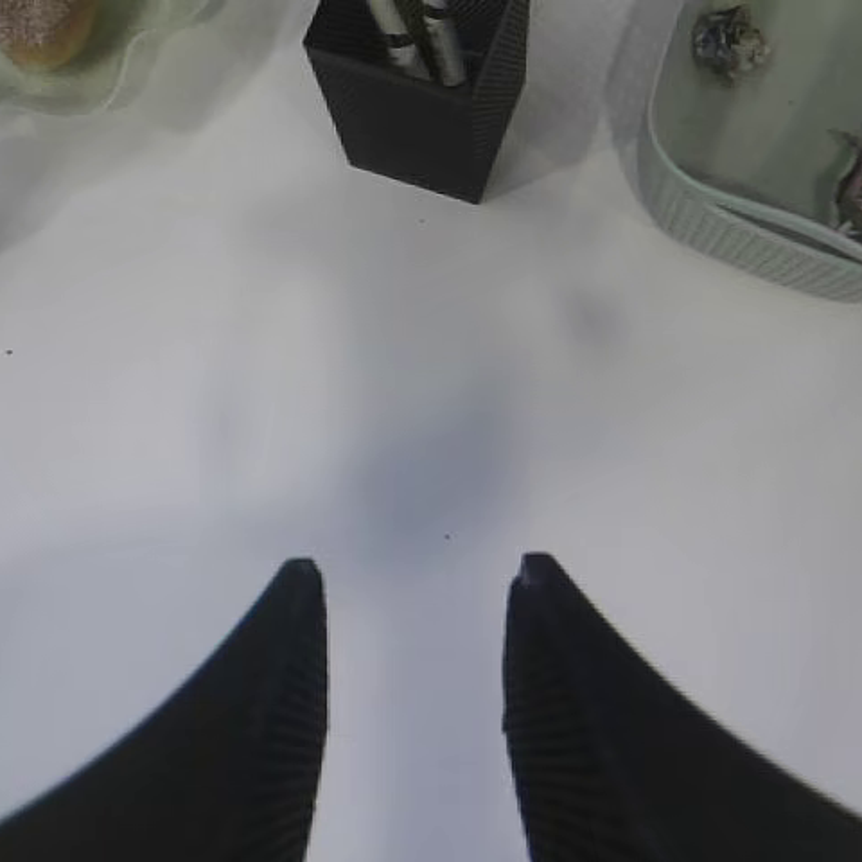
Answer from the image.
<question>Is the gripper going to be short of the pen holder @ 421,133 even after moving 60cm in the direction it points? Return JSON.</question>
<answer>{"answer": false}</answer>
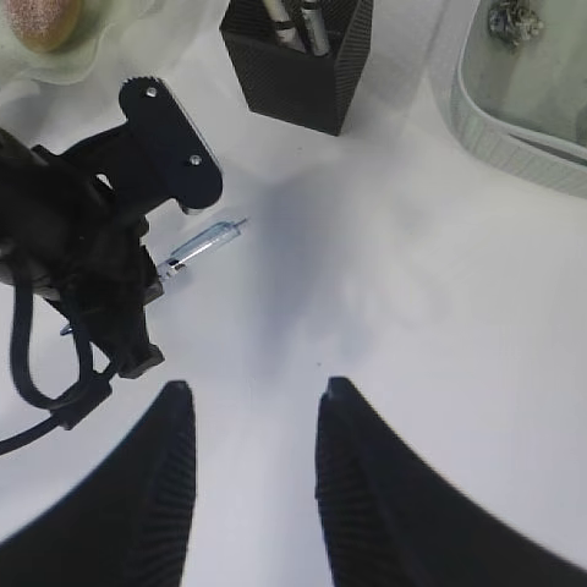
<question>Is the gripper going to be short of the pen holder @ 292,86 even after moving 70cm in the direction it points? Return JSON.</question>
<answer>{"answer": false}</answer>
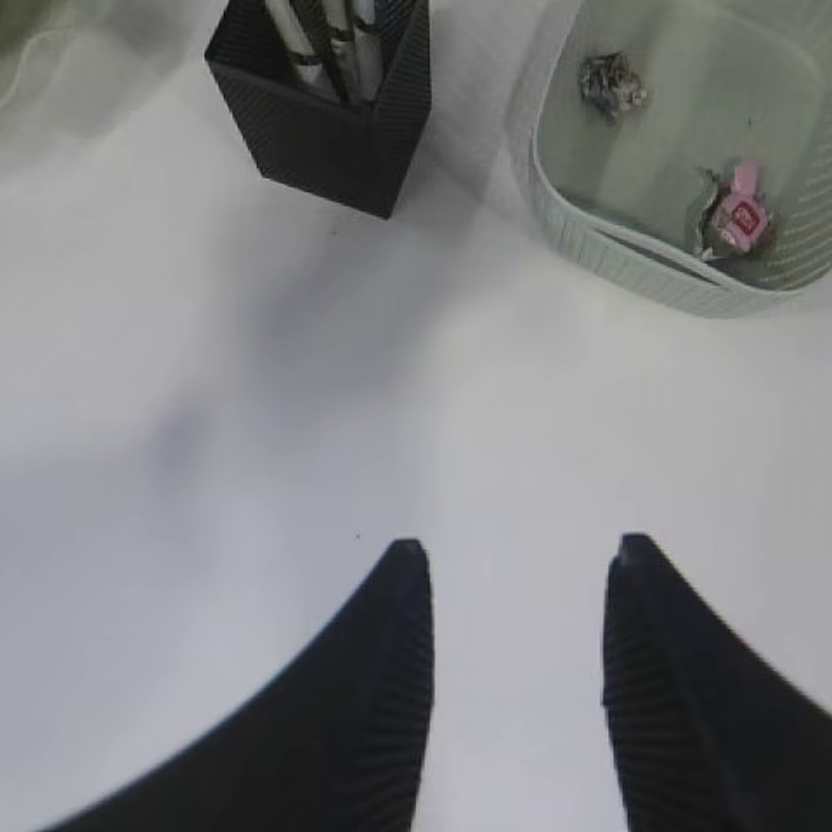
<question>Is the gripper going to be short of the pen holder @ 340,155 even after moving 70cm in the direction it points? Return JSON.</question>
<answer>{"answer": false}</answer>
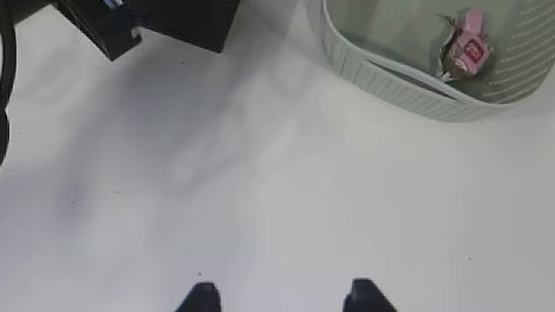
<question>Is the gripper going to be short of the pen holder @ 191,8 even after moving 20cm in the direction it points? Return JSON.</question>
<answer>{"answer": true}</answer>
